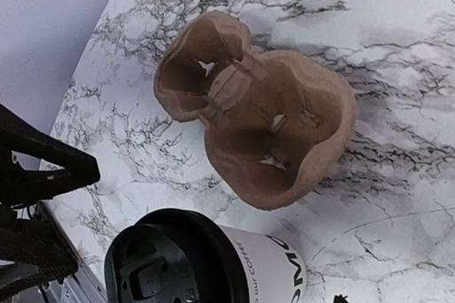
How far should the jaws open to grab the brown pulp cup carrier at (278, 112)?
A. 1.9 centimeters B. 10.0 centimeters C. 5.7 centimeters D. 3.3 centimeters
B.
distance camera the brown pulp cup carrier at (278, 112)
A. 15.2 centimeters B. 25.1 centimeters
B.
